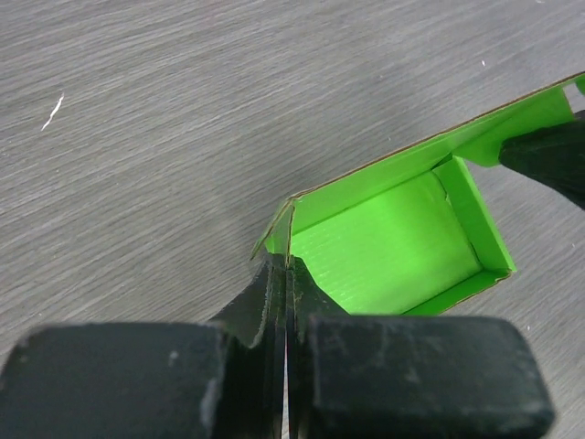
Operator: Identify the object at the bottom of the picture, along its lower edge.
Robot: It is a black gripper with its fingers pointing up into the view.
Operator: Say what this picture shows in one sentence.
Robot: A dark gripper is holding the raised edge of an open, bright green box on a grey, wood-grained surface.
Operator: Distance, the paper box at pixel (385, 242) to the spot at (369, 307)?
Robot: 4.2cm or so.
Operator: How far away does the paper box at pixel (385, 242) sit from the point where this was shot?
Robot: About 22.9cm.
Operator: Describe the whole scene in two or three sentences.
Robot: An open box with a bright green interior sits on a grey surface with a streaky wood grain. A black gripper reaches in from the bottom and meets a corner of the box's raised flap, while another dark, pointed object touches the flap at the right. A small white mark is visible on the surface at the left.
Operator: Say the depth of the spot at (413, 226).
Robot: Somewhere near 23.5cm.
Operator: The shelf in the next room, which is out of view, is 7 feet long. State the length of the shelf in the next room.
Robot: The shelf in the next room is 7 feet long.
